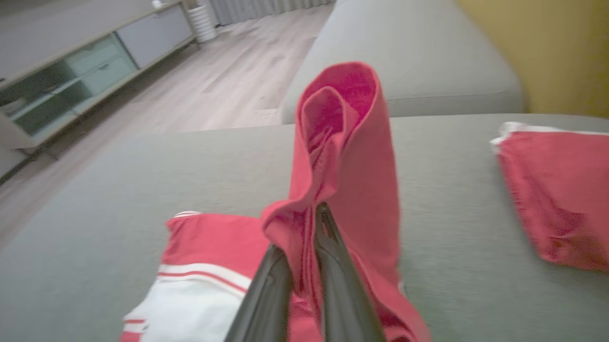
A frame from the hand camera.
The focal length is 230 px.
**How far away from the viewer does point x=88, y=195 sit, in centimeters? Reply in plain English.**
The z-distance from the camera to point x=88, y=195 is 43.4 cm.

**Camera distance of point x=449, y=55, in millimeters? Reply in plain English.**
The distance between the lens and point x=449, y=55 is 538 mm.

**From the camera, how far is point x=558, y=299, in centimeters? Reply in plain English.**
Along the camera's viewing axis, point x=558, y=299 is 17.9 cm out.

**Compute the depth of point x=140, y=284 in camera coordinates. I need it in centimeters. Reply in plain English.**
The range from the camera to point x=140, y=284 is 27.4 cm.

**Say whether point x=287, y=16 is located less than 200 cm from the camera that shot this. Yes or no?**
no

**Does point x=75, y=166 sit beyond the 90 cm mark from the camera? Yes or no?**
yes

